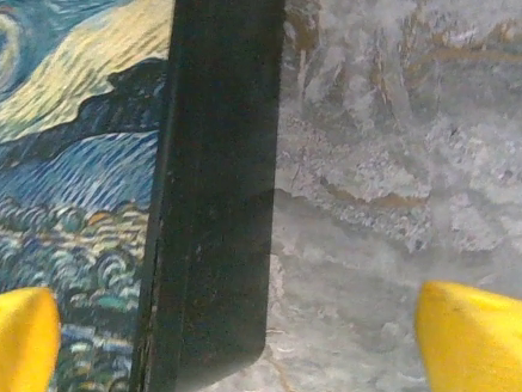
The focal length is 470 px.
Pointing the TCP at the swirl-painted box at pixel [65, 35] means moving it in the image up.
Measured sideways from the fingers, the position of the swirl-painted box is 2.0 inches to the left.
